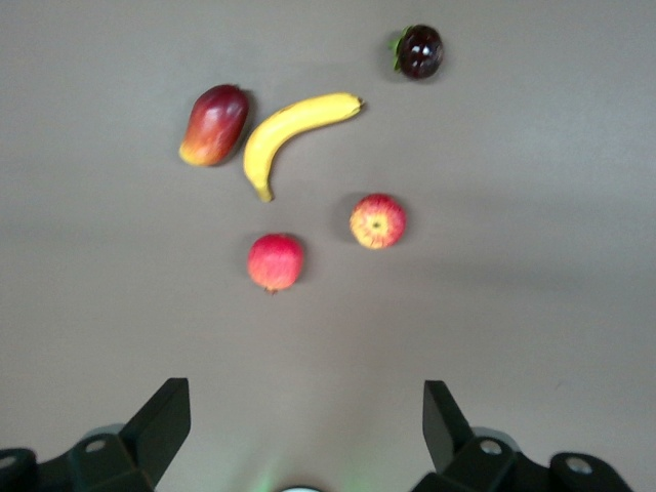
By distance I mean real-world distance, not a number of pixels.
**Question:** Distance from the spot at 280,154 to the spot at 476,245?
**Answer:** It comes to 31.2cm.

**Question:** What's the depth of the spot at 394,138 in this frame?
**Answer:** The spot at 394,138 sits about 55.0cm away.

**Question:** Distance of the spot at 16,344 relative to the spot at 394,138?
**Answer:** It comes to 71.0cm.

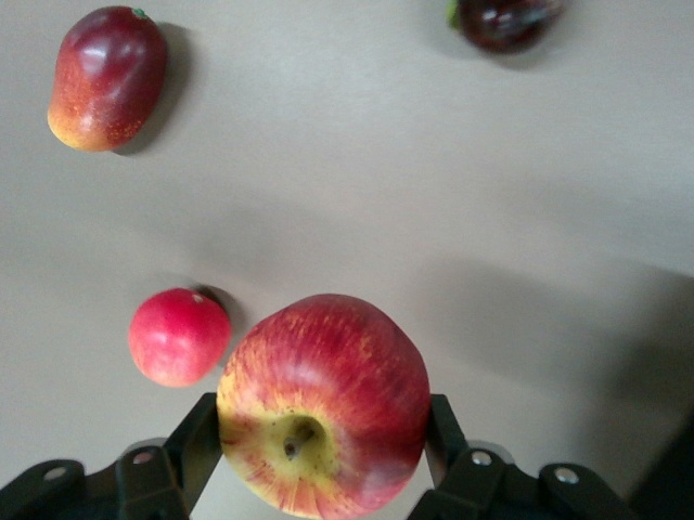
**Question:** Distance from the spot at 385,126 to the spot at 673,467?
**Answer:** It comes to 31.5cm.

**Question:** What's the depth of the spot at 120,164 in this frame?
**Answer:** The spot at 120,164 sits about 36.1cm away.

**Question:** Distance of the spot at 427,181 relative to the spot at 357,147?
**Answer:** It comes to 5.5cm.

